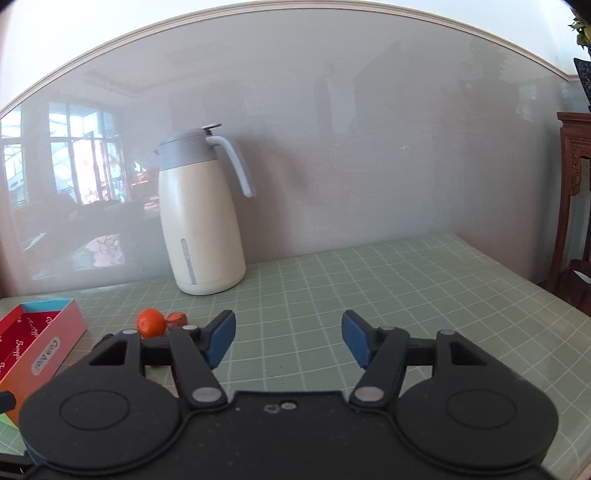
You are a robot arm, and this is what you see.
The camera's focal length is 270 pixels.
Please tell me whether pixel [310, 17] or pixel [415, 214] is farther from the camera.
pixel [415, 214]

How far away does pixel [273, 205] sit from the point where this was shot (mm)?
517mm

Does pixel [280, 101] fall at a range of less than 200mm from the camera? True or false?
false

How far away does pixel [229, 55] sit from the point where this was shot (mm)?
416mm

